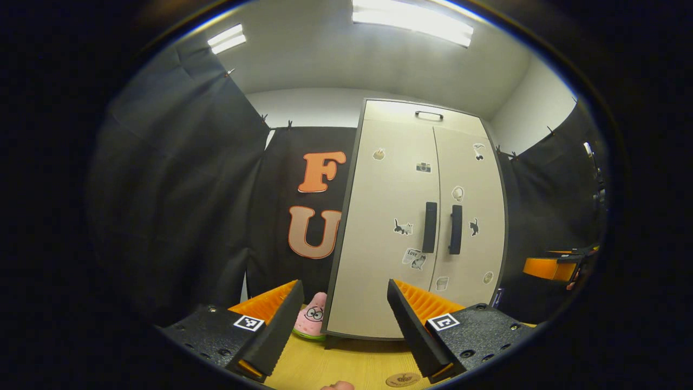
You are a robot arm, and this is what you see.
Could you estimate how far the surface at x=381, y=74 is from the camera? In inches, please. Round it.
51 in
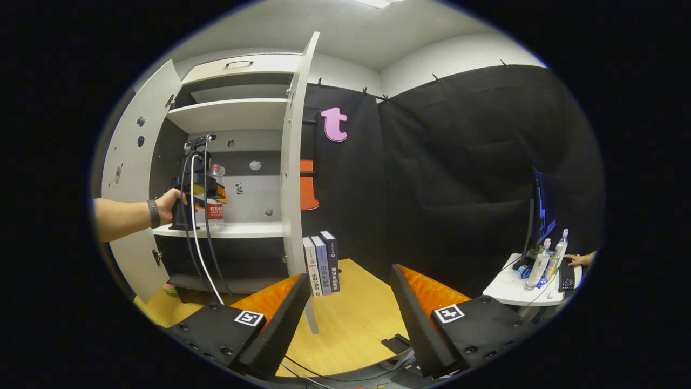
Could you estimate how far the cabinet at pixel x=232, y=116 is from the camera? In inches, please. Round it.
19 in
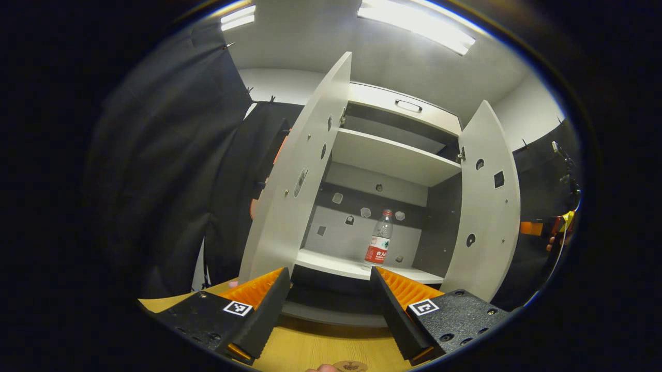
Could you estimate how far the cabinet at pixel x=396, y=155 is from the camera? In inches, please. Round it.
22 in
